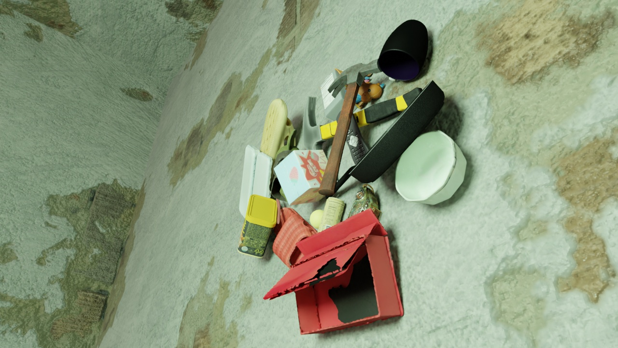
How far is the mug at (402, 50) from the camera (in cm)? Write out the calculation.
Edges: (419, 21), (392, 78)
Real size: about 12.5 cm
Size in the image = sqrt((419 - 392)^2 + (78 - 21)^2) = 63 px
Focal length: about 440 px
Distance = focal length * real size / size in the image = 440 * 12.5 / 63 = 87.3 cm
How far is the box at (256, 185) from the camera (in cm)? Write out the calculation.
Edges: (252, 146), (245, 217)
Real size: about 19.6 cm
Size in the image = sqrt((252 - 245)^2 + (217 - 146)^2) = 71 px
Distance = focal length * real size / size in the image = 440 * 19.6 / 71 = 121.5 cm
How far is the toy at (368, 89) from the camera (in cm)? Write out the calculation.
Edges: (377, 82), (359, 108)
Real size: about 7.0 cm
Size in the image = sqrt((377 - 359)^2 + (108 - 82)^2) = 32 px
Distance = focal length * real size / size in the image = 440 * 7.0 / 32 = 96.2 cm
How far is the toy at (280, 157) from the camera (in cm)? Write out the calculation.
Edges: (293, 129), (278, 199)
Real size: about 17.3 cm
Size in the image = sqrt((293 - 278)^2 + (199 - 129)^2) = 72 px
Distance = focal length * real size / size in the image = 440 * 17.3 / 72 = 105.7 cm
